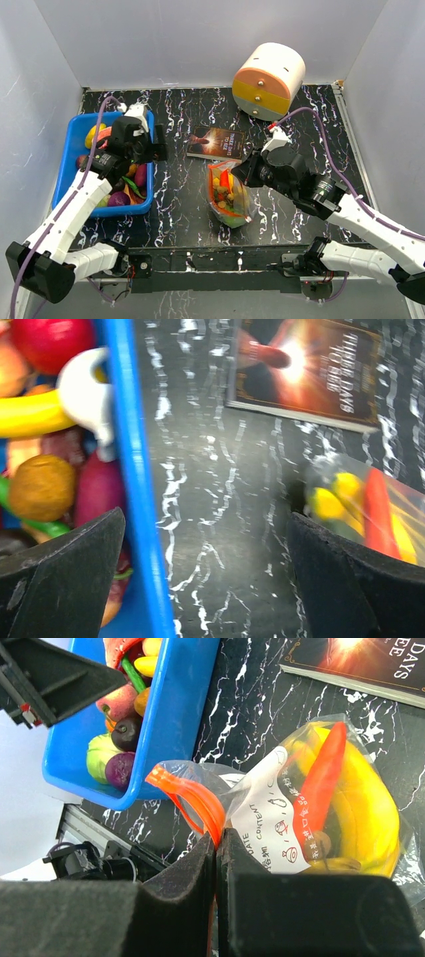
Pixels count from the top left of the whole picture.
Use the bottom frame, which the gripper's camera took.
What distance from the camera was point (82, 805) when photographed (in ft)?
2.374

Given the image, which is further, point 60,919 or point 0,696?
point 0,696

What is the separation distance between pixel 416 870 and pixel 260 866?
276 mm

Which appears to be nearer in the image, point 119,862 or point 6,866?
point 119,862

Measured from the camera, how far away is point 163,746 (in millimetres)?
431

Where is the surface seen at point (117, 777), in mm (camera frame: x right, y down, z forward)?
(-160, -33, 499)

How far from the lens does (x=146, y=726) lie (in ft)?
1.287

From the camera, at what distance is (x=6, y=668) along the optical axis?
217mm

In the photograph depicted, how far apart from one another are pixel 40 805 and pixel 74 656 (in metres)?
0.570

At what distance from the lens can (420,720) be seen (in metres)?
0.297

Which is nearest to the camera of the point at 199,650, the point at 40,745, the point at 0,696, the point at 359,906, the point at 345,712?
the point at 359,906

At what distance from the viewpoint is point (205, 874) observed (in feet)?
0.327

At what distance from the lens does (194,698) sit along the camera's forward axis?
0.470 m

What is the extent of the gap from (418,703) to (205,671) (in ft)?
1.038

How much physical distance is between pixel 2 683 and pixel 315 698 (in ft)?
1.099

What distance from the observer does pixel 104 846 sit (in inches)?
25.20

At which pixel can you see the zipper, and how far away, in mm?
(192, 794), 132 mm

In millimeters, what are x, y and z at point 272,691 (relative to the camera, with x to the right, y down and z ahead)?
(88, -157, 422)
